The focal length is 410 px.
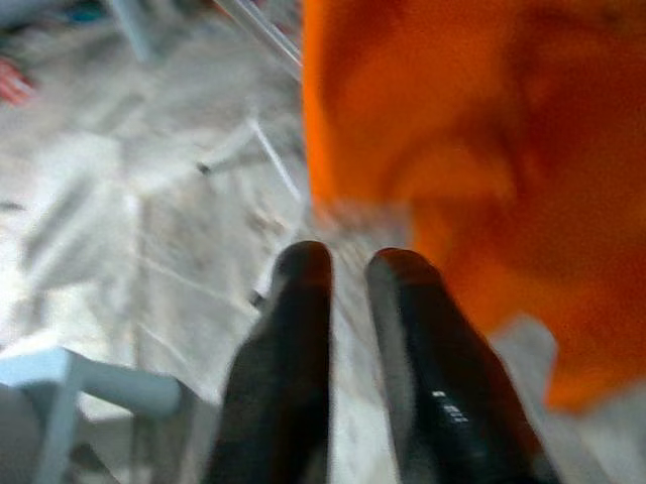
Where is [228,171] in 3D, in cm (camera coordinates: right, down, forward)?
(-26.4, -19.1, 111.0)

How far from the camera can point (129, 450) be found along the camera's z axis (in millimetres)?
779

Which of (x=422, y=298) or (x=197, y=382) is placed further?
(x=197, y=382)

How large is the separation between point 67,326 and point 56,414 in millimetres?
446

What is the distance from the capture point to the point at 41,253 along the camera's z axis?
3.495 ft

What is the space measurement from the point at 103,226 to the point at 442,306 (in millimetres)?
1180

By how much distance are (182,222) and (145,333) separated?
29.3 cm

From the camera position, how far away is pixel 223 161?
1.137m

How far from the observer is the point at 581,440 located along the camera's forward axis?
2.113 ft

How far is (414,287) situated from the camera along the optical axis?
0.075 metres

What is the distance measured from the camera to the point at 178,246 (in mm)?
999

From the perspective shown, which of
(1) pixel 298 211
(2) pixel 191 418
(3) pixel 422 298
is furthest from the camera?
(1) pixel 298 211

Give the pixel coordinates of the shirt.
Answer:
(483, 151)

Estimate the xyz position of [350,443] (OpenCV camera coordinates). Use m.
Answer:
(0.043, 0.348, 0.708)

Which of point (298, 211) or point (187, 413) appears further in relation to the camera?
point (298, 211)

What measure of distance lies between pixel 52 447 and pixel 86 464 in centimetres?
30.9

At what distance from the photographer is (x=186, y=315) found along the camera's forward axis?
2.932 ft

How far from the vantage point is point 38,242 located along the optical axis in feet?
3.578
